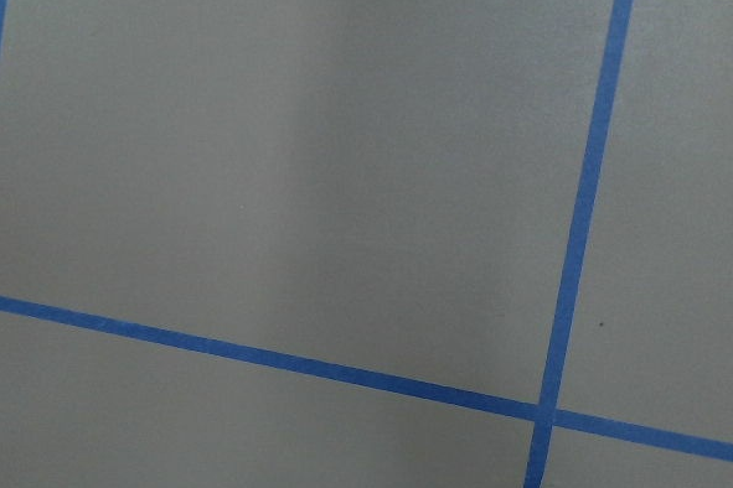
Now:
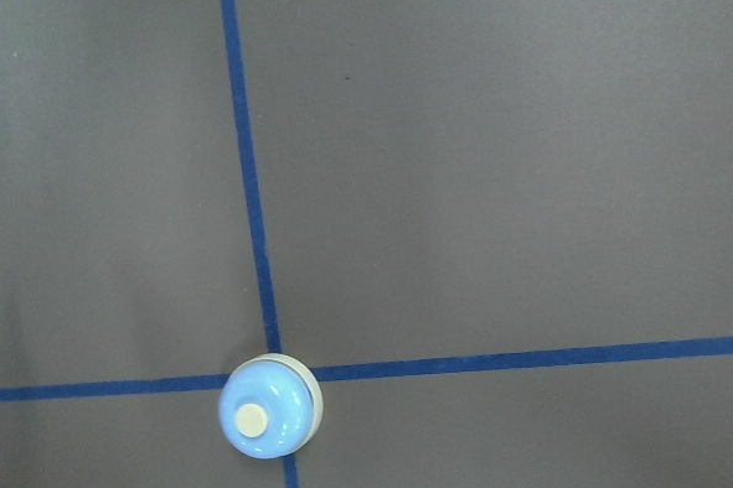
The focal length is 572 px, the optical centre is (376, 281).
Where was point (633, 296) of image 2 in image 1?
[275, 306]
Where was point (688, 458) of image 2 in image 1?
[283, 465]
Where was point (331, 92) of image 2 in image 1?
[75, 44]
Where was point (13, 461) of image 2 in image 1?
out of view
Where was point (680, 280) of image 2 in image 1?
[316, 303]
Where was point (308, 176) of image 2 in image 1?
[35, 117]
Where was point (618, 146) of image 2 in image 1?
[297, 167]
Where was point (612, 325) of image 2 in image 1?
[251, 327]
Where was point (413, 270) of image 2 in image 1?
[101, 230]
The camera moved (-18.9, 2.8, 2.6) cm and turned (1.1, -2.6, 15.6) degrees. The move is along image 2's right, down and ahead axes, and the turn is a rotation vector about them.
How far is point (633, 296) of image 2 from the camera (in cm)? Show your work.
Same point in image 1: (275, 306)
Lens distortion: small
Corrected for the turn = (275, 306) rotated by (-1.1, 2.6, -15.6) degrees = (313, 339)
Disparity in x = 313 - 633 = -320 px
Pixels from centre = 313 - 376 = -63 px
Depth = (focal length × move right - pixels from centre × move ahead) / disparity = (572 × (-18.9) - (-63) × 2.6) / (-320) = (-10810.8 - (-163.8)) / (-320) = -10647 / (-320) = 33.3 cm
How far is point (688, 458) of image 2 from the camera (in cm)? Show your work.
Same point in image 1: (283, 465)
Lens distortion: small
Corrected for the turn = (283, 465) rotated by (-1.1, 2.6, -15.6) degrees = (363, 491)
Disparity in x = 363 - 688 = -325 px
Pixels from centre = 363 - 376 = -13 px
Depth = (focal length × move right - pixels from centre × move ahead) / disparity = (572 × (-18.9) - (-13) × 2.6) / (-325) = (-10810.8 - (-33.8)) / (-325) = -10777 / (-325) = 33.2 cm
